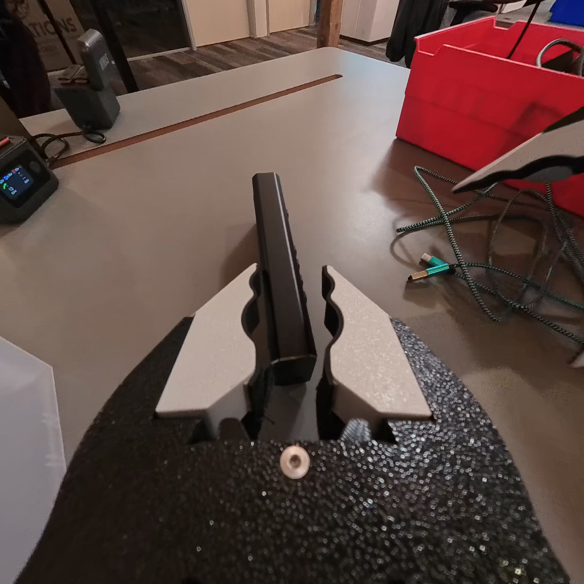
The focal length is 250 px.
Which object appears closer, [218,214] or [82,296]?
[82,296]

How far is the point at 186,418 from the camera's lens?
6.1 cm

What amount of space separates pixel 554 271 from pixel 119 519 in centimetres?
32.8

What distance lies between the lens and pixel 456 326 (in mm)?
189

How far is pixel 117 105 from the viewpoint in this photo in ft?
1.229

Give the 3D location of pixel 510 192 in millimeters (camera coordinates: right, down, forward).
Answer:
(259, -118, 290)

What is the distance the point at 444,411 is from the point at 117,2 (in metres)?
4.239

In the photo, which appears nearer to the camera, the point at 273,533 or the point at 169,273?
the point at 273,533

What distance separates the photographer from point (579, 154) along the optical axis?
0.160 m

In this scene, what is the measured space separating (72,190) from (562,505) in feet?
1.541

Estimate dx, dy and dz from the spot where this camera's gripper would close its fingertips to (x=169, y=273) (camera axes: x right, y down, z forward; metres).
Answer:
(-0.105, 0.000, 0.059)

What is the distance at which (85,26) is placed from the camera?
2.494 metres

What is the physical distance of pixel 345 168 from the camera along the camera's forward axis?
31.2cm

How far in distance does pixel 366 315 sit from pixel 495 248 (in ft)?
0.746

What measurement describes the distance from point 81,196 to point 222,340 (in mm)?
299

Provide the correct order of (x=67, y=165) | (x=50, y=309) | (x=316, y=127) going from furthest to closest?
(x=316, y=127)
(x=67, y=165)
(x=50, y=309)

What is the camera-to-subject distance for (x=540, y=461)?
14.1cm

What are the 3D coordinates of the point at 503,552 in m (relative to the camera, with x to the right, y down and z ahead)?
(0.034, 0.042, 0.039)

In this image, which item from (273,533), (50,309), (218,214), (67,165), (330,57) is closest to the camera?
(273,533)

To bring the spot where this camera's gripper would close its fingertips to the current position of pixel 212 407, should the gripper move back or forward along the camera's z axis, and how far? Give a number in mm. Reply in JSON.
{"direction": "back", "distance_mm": 89}

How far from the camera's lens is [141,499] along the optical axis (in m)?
0.044

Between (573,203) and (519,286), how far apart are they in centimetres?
14.5

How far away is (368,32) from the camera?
3.256 metres

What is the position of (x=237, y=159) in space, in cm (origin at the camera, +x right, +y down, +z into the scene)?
(-7.1, -17.2, 31.7)

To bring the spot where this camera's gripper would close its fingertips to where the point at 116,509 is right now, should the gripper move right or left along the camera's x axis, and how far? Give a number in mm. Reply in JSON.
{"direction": "left", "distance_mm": 31}

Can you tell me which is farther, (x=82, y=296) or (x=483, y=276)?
(x=483, y=276)

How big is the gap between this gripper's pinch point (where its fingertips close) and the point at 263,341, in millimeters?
62
